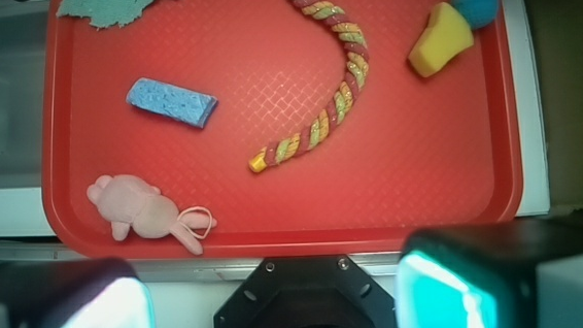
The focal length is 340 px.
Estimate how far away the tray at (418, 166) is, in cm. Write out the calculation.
Real size ≈ 40.3 cm
Edge pixels: (44, 96), (511, 75)
Size in the image = √((511 − 44)² + (96 − 75)²) = 467 px
Depth = focal length × real size ÷ size in the image = 340 × 40.3 ÷ 467 = 29.3 cm
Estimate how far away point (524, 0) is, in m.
0.305
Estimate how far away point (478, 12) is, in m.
0.273
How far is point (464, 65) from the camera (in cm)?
29.8
